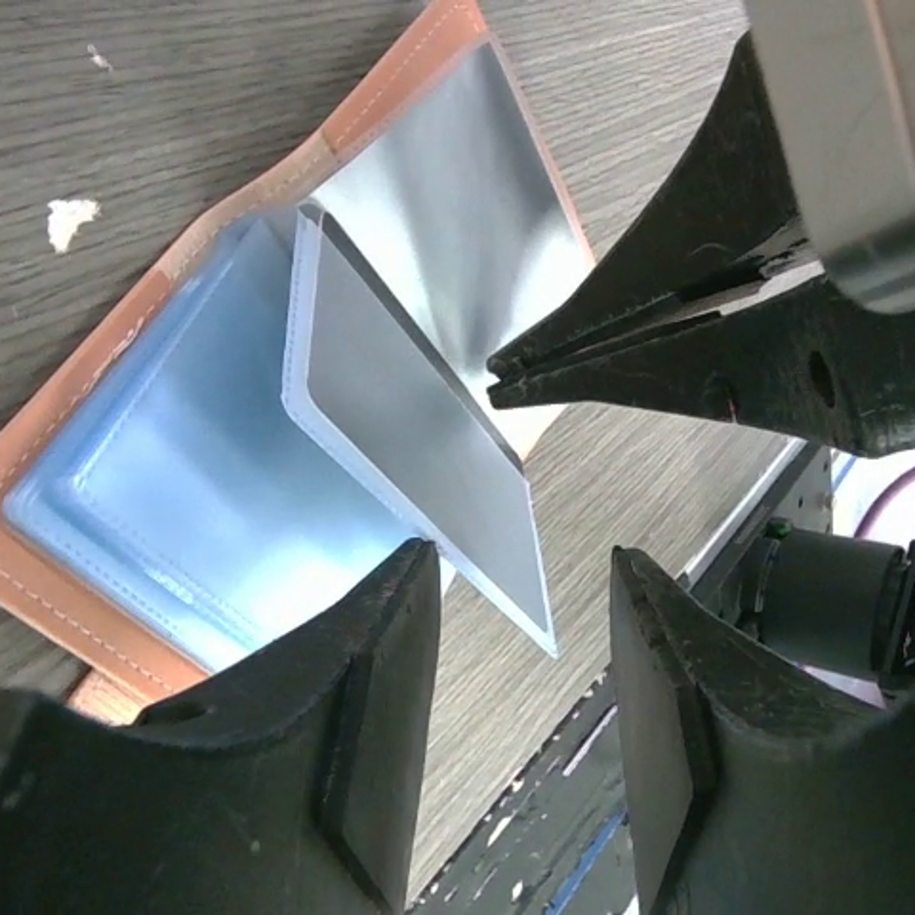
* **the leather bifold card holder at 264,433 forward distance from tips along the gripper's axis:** 2.1 centimeters
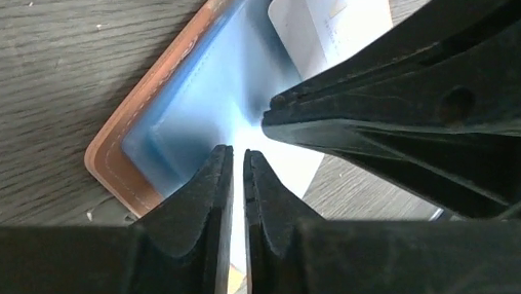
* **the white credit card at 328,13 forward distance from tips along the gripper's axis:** 5.2 centimeters
